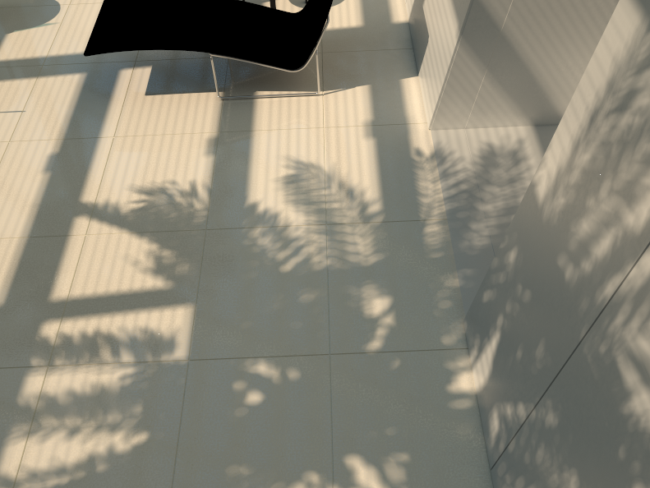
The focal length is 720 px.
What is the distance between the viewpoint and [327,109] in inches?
235

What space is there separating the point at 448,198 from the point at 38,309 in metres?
2.81

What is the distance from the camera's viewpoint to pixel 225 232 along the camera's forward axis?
4.94 metres

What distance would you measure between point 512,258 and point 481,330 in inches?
19.7

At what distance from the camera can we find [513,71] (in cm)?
538

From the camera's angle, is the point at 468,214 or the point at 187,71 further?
the point at 187,71

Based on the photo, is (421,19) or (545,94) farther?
(421,19)

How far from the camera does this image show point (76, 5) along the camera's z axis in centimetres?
749

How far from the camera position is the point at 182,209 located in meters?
5.14

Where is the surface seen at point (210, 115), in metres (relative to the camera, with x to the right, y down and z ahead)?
(-0.91, -1.01, 5.98)

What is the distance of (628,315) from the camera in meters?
2.51

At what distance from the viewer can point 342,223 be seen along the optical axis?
16.3 feet

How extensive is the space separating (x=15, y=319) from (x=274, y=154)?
87.3 inches

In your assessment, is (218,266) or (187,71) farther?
(187,71)

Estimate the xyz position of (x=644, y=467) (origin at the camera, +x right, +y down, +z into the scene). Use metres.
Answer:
(1.05, 0.73, 2.25)

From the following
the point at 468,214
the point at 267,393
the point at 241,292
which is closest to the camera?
the point at 267,393

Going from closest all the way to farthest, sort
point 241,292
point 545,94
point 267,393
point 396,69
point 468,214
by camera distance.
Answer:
point 267,393 → point 241,292 → point 468,214 → point 545,94 → point 396,69

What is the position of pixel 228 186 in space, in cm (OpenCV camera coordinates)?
(-70, -40, 530)

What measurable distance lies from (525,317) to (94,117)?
410 cm

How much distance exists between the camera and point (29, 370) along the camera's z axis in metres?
4.13

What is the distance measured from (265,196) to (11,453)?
241 centimetres

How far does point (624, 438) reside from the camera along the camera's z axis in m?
2.39

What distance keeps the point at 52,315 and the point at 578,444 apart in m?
3.21
